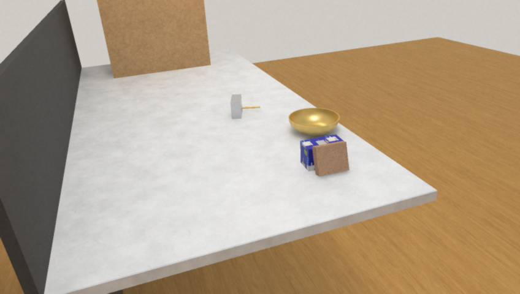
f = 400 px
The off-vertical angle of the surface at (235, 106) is 0°.
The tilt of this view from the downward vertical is 64°.
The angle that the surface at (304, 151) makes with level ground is 90°.
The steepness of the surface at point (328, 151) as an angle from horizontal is 72°.
